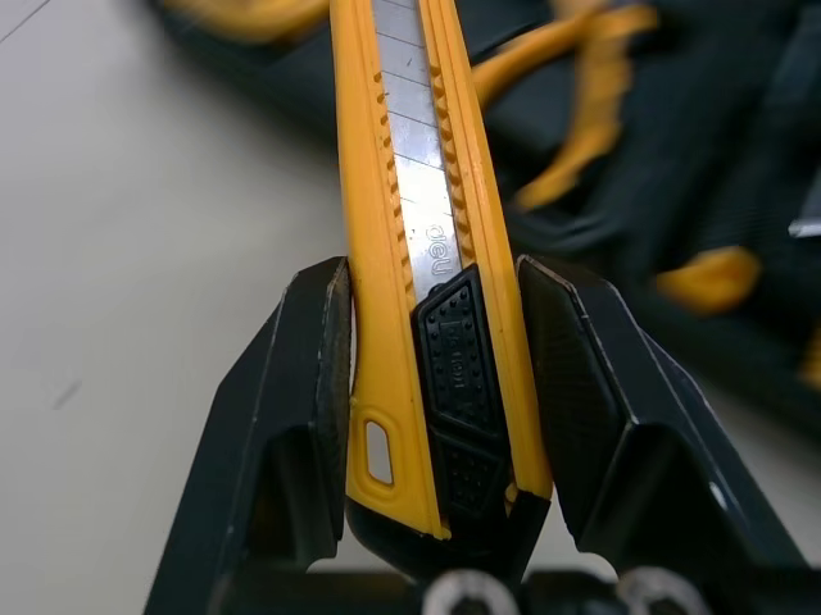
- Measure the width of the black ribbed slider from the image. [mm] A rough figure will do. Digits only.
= 13
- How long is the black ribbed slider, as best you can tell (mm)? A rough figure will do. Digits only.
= 42
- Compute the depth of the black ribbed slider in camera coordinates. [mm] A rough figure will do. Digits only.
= 91
